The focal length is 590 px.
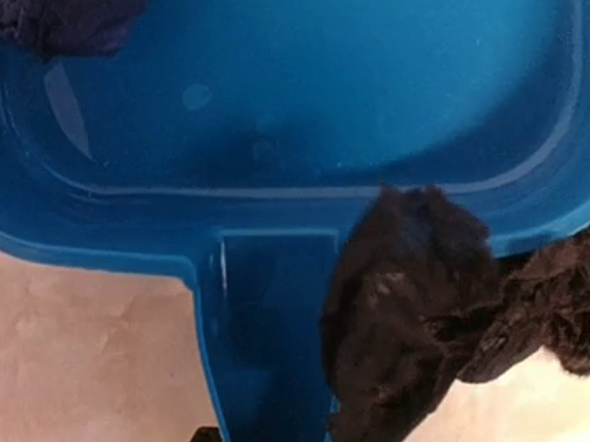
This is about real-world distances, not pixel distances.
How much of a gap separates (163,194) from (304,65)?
0.031 m

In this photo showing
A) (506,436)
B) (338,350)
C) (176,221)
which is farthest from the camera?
(506,436)

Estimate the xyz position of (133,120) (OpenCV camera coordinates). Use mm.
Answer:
(-27, -17, 94)

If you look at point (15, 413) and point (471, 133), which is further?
point (15, 413)

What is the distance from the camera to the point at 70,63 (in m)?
0.093

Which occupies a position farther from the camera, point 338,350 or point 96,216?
point 96,216

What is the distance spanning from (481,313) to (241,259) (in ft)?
0.103

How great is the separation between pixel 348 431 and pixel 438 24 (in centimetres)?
6.4

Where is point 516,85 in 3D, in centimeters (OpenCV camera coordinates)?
(3.6, -2.2, 8.9)

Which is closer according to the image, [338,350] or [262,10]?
[338,350]

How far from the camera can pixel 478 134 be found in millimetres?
91

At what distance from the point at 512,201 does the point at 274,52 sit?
0.145 ft

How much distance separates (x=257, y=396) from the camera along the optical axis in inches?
3.07

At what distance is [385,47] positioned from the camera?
91 mm

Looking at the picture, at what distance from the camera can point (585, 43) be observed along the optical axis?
0.275ft

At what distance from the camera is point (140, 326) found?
0.433ft

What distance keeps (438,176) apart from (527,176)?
14 mm

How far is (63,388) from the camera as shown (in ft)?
0.442

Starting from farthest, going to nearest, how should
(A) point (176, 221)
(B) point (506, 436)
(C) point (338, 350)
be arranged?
1. (B) point (506, 436)
2. (A) point (176, 221)
3. (C) point (338, 350)

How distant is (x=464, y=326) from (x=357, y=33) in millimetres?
51

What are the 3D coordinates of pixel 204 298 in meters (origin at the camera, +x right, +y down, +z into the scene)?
(-0.012, 0.010, 0.074)

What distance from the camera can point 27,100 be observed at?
0.093m

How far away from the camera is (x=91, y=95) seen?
94 mm
